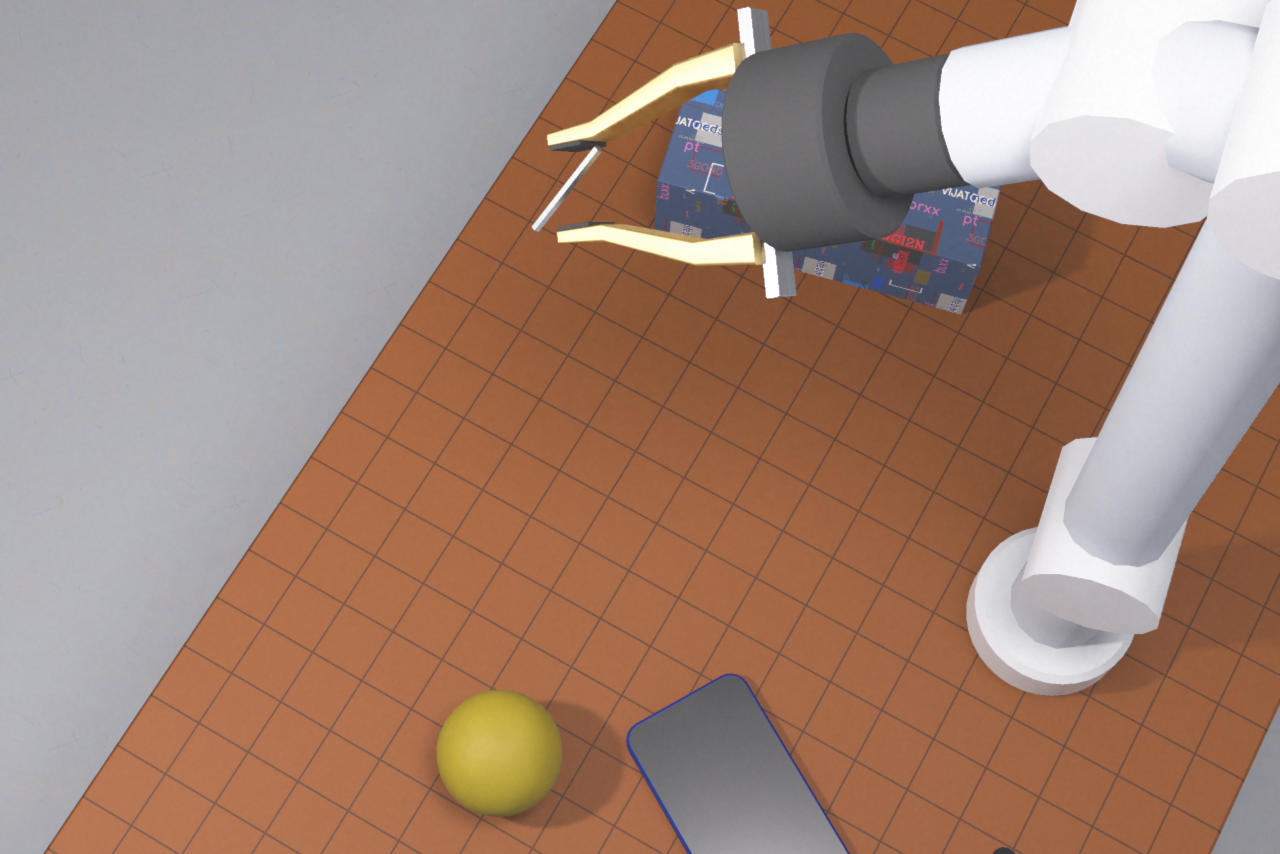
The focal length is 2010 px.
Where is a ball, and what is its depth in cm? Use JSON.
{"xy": [499, 753], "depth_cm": 103.3}
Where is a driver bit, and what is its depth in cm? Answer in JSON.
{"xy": [567, 188], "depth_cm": 85.3}
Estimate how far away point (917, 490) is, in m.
1.159
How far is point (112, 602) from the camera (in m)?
1.754
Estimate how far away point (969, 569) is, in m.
1.143
